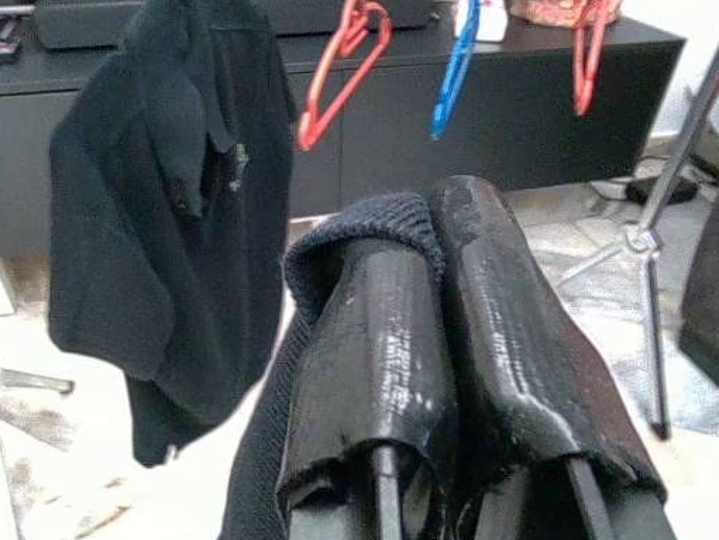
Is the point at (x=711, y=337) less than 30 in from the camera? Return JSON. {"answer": false}
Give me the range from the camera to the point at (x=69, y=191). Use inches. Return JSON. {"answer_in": 19.6}
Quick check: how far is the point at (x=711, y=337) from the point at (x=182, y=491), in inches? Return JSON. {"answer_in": 41.2}
